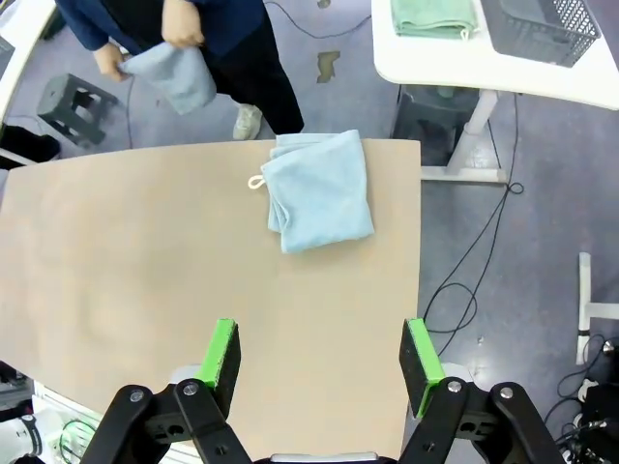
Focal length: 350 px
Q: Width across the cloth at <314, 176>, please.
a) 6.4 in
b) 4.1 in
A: a)
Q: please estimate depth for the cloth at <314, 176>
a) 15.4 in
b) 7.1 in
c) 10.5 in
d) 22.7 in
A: d)
